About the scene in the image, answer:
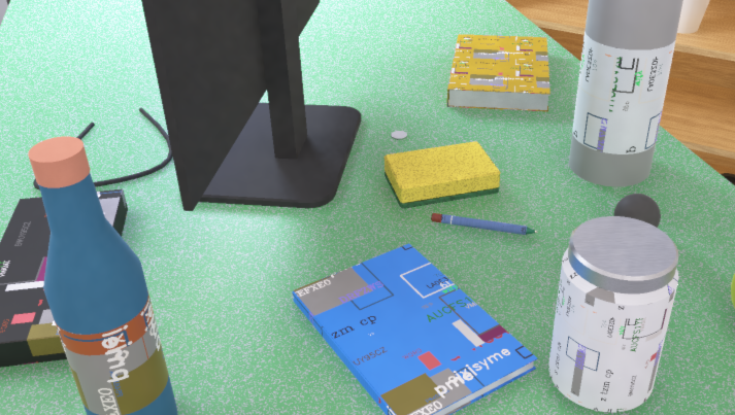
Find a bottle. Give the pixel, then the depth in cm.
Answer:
(100, 303), 47.6 cm

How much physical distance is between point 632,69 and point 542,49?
33.4 centimetres

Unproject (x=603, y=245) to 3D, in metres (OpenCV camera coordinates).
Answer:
(0.160, 0.026, 0.520)

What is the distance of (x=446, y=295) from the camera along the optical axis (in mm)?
661

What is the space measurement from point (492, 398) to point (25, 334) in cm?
36.9

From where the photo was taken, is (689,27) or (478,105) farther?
(689,27)

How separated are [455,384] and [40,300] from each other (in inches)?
13.84

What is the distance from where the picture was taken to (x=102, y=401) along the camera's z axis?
0.520 meters

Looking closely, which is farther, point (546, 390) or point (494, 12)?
point (494, 12)

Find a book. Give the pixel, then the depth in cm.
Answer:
[412,338], 61.9 cm

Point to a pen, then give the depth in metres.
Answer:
(481,223), 0.753 metres

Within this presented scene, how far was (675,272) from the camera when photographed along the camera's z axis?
521 mm

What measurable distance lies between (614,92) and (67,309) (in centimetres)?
54.0

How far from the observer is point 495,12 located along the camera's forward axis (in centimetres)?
125.6

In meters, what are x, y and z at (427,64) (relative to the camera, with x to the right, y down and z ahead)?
(0.085, -0.204, 1.093)

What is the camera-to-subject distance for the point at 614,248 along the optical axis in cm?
51.6

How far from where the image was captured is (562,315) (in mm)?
544

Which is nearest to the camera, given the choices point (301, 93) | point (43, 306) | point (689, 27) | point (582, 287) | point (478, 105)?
point (582, 287)

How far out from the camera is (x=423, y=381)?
581mm

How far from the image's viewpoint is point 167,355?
2.068 ft
